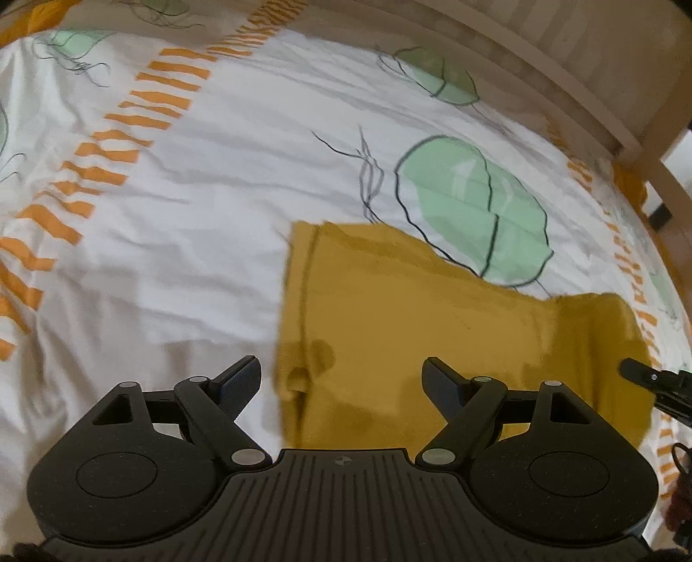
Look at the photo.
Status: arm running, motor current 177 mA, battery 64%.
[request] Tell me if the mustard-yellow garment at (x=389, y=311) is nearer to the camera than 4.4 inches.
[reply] no
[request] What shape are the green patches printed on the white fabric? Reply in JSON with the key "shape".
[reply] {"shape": "round"}
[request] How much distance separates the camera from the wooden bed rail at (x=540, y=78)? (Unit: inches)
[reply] 29.6 inches from the camera.
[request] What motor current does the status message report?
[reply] 177 mA
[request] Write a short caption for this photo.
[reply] A mustard-yellow garment lies on patterned white bedding in front of a black gripper.
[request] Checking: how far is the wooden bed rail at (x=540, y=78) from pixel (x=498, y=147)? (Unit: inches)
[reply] approx 26.4 inches
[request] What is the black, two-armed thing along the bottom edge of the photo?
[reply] A robot gripper
